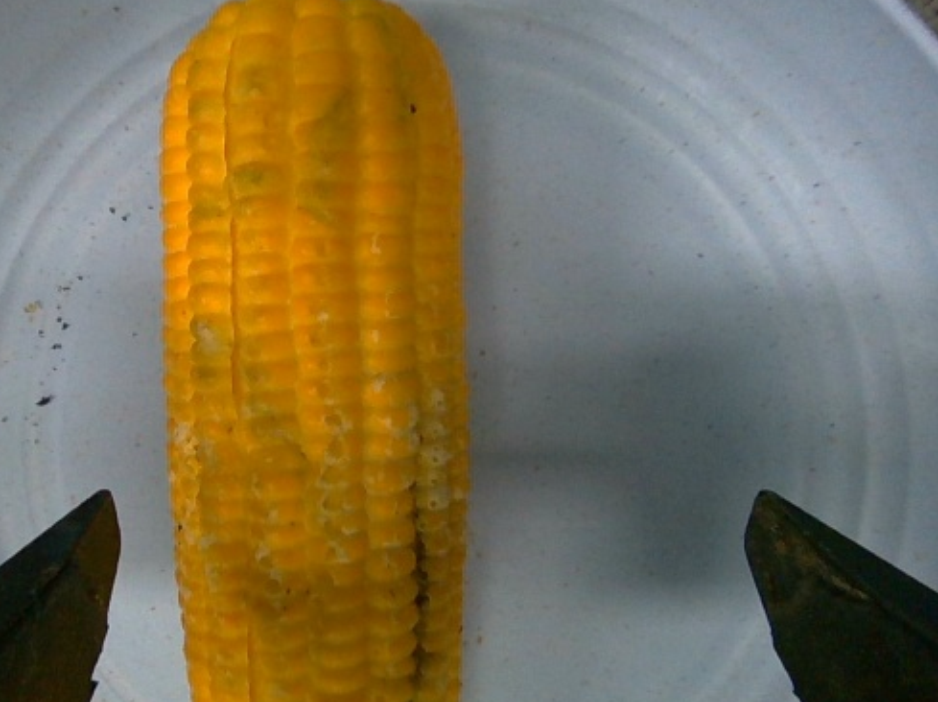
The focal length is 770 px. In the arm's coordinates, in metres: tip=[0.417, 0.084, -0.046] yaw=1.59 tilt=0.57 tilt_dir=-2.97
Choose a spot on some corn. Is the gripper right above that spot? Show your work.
Corn: at (313, 319)
Spot straight below the gripper: (416, 499)
Error right in the picture ≈ -0.015 m
Error up in the picture ≈ 0.025 m
Picture right, in the arm's axes = (cos(yaw), sin(yaw)) = (cos(1.59), sin(1.59)) = (-0.019, 1.000)
Picture up, in the arm's axes = (-sin(yaw), cos(yaw)) = (-1.000, -0.019)
Move = error right × picture right + error up × picture up = -0.015 × (-0.019, 1.000) + 0.025 × (-1.000, -0.019) = (-0.025, -0.015) m
Goal = tip + move = (0.417, 0.084) + (-0.025, -0.015) = (0.392, 0.069) m
Distance to move = √((-0.025)² + (-0.015)²) = 0.029 m
Lined up (within 0.02 m)? 0.029 ≥ 0.02, so no
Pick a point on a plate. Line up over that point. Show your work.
Plate: at (714, 127)
Spot straight below the gripper: (416, 499)
Error right in the picture ≈ 0.054 m
Error up in the picture ≈ 0.065 m
Picture right, in the arm's axes = (cos(yaw), sin(yaw)) = (cos(1.59), sin(1.59)) = (-0.019, 1.000)
Picture up, in the arm's axes = (-sin(yaw), cos(yaw)) = (-1.000, -0.019)
Move = error right × picture right + error up × picture up = 0.054 × (-0.019, 1.000) + 0.065 × (-1.000, -0.019) = (-0.066, 0.053) m
Goal = tip + move = (0.417, 0.084) + (-0.066, 0.053) = (0.351, 0.137) m
Distance to move = √((-0.066)² + 0.053²) = 0.085 m
Lined up already (within 0.02 m)? 0.085 ≥ 0.02, so no
